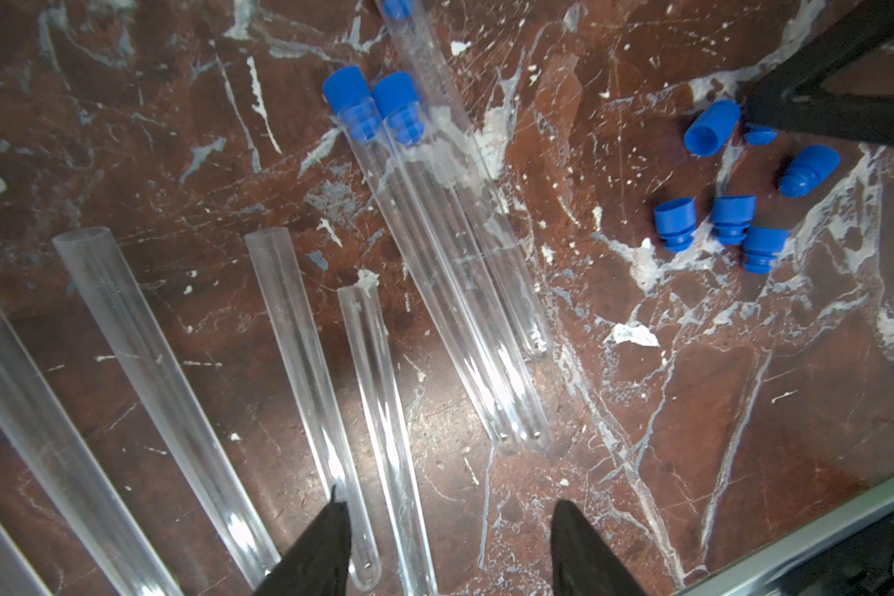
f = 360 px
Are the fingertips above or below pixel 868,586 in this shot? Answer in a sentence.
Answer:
In the shot, the fingertips are above pixel 868,586.
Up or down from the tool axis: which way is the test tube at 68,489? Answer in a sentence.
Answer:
In the tool frame, pointing straight at the test tube at 68,489 requires the gripper to move down.
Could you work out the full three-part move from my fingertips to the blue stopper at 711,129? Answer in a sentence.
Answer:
In gripper coordinates, the offset from the fingertips to the blue stopper at 711,129 is 11 cm right, 9 cm up and 11 cm forward.
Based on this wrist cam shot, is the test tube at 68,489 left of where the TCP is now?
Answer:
Yes.
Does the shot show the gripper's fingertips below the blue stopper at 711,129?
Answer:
Yes.
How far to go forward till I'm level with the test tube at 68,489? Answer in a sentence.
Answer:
Measured along the approach axis, the fingertips are short of the test tube at 68,489 by 3 cm.
